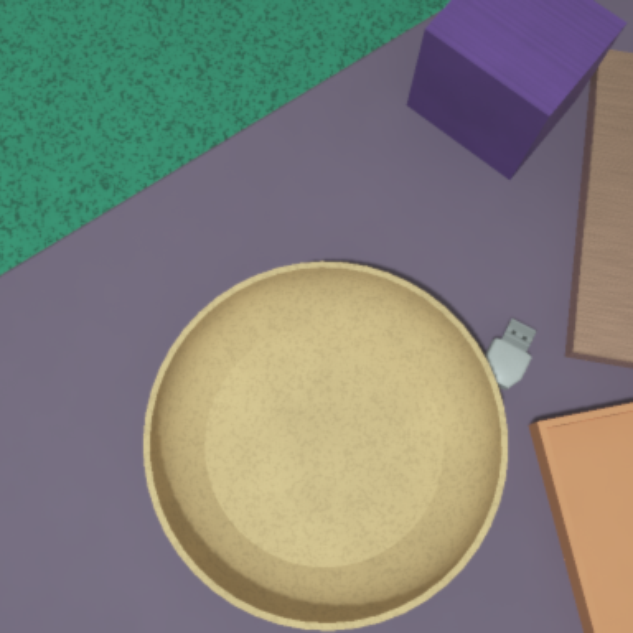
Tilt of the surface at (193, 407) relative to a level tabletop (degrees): 43
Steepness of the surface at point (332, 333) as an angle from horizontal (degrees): 2
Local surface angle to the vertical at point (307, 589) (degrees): 43
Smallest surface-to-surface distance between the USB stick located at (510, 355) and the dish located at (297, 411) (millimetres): 11
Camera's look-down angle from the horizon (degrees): 75
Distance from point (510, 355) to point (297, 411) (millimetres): 94
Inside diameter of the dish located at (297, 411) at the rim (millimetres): 135
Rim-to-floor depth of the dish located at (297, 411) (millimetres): 31
